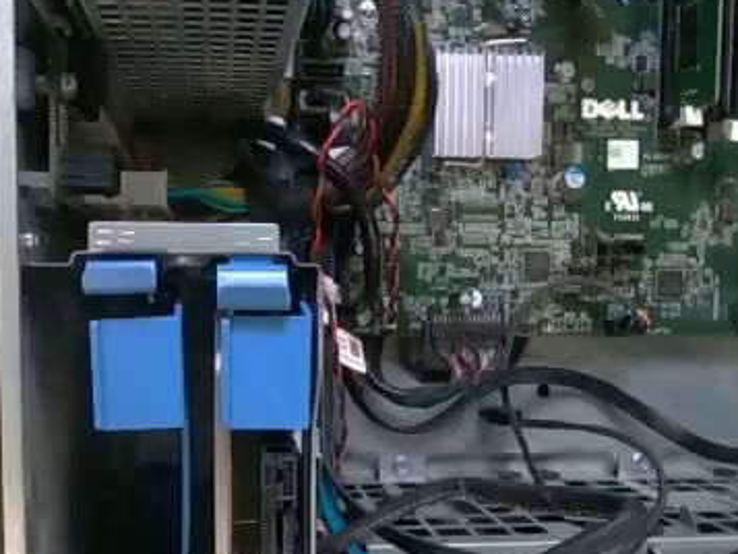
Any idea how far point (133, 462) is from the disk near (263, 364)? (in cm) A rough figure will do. About 17 cm, straight-line.
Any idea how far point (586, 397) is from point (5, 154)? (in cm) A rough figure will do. About 27 cm, straight-line.
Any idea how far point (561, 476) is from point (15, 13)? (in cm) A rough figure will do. About 28 cm, straight-line.
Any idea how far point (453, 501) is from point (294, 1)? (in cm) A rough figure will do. About 19 cm, straight-line.
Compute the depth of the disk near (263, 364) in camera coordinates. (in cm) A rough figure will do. Estimated at 19 cm.
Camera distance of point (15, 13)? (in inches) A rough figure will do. Point (15, 13) sits about 7 in away.
